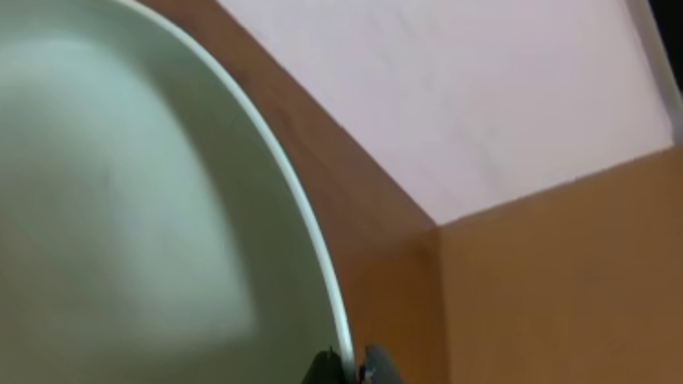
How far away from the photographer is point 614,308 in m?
0.719

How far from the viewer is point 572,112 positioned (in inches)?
29.52

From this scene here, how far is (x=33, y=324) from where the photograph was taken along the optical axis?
136 millimetres

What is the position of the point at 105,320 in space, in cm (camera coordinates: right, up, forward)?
(-5.2, -2.9, 13.1)

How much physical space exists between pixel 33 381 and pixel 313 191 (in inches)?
21.10

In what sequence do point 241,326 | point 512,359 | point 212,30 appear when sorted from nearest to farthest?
point 241,326, point 212,30, point 512,359

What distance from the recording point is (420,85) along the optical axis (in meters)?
0.723

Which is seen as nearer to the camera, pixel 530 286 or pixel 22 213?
pixel 22 213

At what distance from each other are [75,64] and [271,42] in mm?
567

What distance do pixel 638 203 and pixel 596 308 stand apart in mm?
151

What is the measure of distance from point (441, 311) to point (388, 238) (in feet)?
0.490

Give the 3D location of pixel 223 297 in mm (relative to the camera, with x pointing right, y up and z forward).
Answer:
(-24, -22, 122)

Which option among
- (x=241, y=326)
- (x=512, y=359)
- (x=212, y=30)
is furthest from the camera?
(x=512, y=359)

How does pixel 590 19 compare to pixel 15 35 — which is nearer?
pixel 15 35

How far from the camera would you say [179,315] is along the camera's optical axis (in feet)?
0.412

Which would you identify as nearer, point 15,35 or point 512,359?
point 15,35

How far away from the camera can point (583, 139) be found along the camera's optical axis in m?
0.787

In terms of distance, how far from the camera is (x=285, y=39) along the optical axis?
0.672 metres

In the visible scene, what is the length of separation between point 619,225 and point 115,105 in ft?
2.502

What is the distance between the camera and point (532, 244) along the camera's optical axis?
0.826 m

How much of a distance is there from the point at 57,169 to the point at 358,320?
547mm

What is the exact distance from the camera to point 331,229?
67.2 centimetres

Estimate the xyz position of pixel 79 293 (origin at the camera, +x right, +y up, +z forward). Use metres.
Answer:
(-0.059, -0.023, 0.133)
